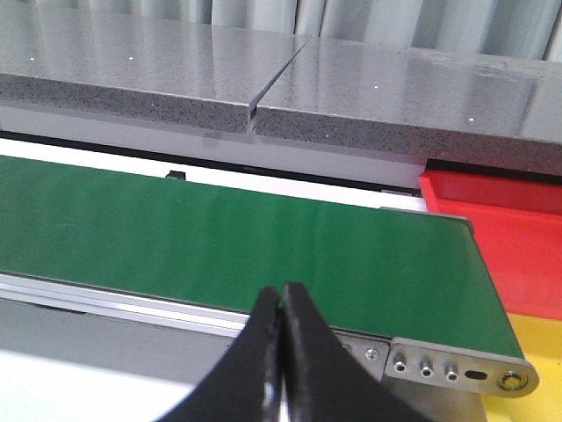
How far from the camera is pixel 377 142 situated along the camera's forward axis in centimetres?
51.8

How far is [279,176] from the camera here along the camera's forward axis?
1.900 ft

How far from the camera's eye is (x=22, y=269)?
10.78 inches

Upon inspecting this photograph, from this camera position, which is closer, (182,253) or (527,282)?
(182,253)

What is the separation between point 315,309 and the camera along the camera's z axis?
95mm

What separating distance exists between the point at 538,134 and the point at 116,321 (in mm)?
487

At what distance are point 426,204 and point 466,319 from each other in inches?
8.79

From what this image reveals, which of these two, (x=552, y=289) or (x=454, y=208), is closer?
(x=552, y=289)

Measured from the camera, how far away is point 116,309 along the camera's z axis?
0.266 metres

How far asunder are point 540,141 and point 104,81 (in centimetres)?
52.9

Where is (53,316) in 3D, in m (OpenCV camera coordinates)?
(-0.147, 0.076, 0.286)

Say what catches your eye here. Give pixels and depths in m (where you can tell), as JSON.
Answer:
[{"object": "yellow tray", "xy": [540, 370]}, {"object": "red tray", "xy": [496, 224], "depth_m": 0.501}]

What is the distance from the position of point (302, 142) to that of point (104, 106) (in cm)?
25.7

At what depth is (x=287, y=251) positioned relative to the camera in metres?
0.313

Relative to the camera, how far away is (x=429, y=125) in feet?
1.652

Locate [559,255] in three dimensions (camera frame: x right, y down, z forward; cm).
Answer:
(29.3, 5.7, 45.4)

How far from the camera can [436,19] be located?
112.7 cm

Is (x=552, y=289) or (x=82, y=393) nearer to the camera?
(x=82, y=393)
